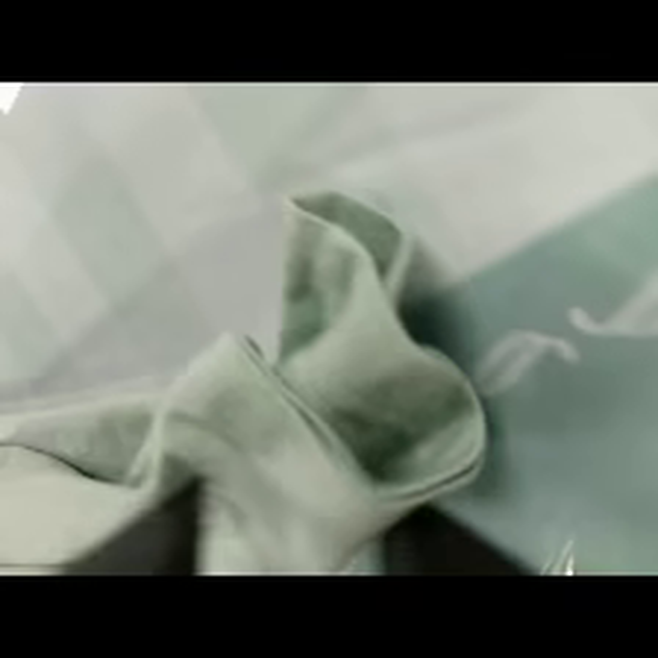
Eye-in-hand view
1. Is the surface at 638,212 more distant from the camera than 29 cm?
no
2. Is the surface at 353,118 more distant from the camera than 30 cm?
no
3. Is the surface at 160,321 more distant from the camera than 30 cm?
no
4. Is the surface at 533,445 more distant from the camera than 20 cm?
no
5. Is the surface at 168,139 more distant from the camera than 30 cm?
no
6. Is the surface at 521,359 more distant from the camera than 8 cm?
yes
